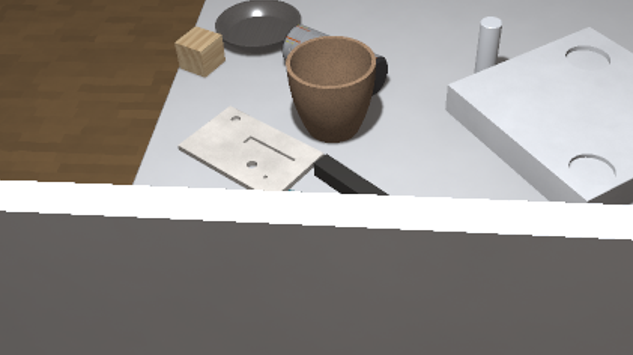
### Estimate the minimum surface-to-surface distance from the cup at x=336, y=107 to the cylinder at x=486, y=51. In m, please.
0.14 m

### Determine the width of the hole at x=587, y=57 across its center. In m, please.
0.05 m

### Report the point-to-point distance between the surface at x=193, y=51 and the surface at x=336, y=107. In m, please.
0.24 m

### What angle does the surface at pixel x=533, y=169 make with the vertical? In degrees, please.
0°

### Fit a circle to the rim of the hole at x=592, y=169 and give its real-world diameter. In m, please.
0.04 m

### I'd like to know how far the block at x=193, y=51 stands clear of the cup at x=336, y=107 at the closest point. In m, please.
0.15 m

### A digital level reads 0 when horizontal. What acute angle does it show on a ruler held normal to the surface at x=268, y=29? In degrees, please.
90°

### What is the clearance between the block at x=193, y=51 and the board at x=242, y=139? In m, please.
0.08 m

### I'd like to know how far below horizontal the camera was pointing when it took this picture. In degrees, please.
45°

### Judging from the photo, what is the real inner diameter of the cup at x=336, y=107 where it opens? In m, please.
0.09 m

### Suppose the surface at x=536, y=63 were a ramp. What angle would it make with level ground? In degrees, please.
0°

